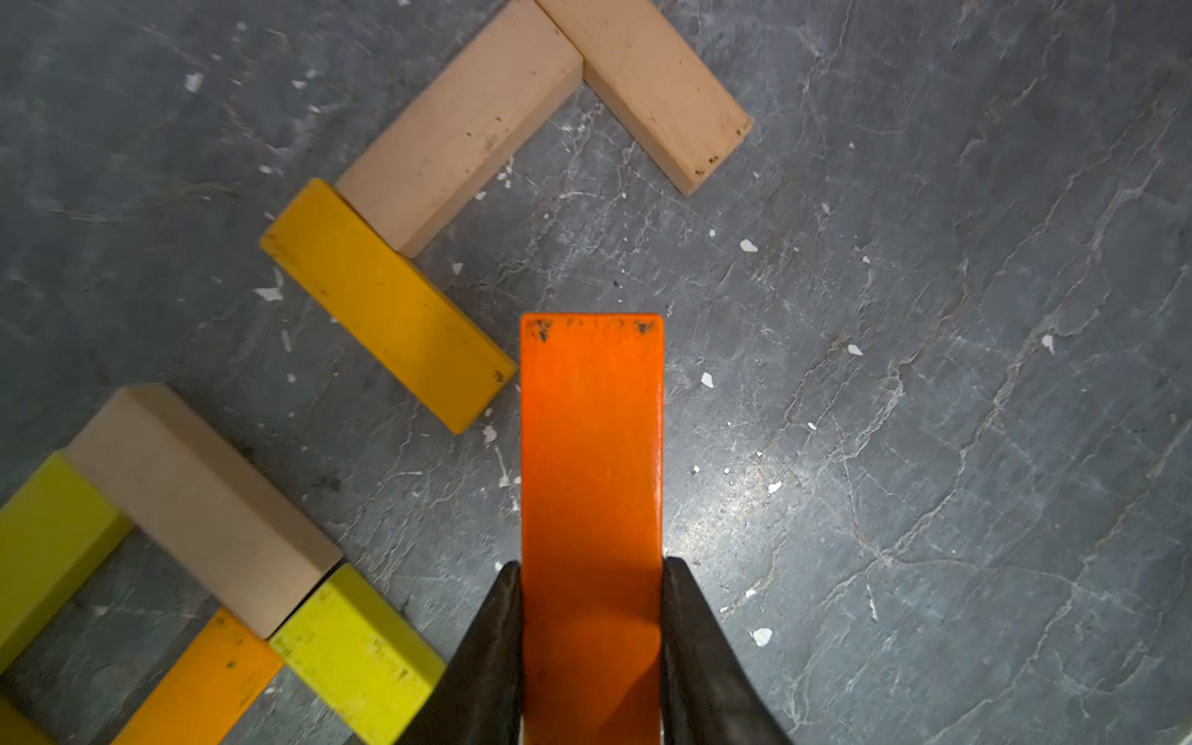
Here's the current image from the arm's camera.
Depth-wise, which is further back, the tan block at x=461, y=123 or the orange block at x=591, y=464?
the tan block

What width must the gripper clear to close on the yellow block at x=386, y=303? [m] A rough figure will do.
~0.03 m

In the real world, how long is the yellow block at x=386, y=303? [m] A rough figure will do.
~0.09 m

